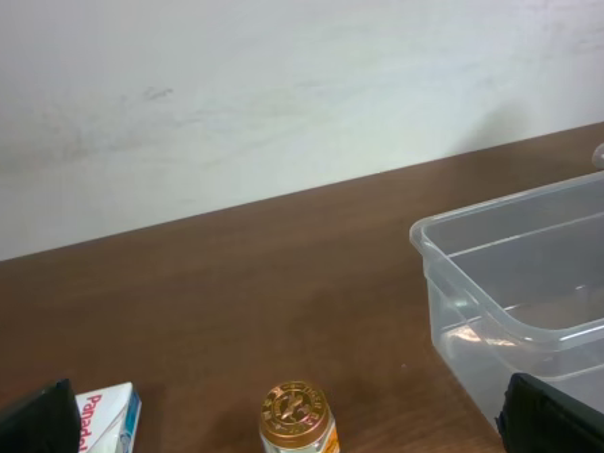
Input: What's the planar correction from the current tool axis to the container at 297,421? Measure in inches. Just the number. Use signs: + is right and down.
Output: 0.1, 4.6
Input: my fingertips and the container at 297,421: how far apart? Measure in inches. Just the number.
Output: 6.0
